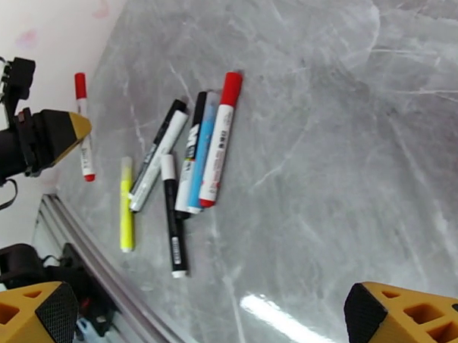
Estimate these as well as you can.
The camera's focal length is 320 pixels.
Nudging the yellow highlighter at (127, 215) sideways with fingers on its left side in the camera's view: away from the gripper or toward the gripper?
toward the gripper
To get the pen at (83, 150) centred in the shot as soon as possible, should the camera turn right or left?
left
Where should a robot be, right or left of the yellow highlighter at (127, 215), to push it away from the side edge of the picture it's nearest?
left
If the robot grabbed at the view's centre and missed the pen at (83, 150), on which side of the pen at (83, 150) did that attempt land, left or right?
right
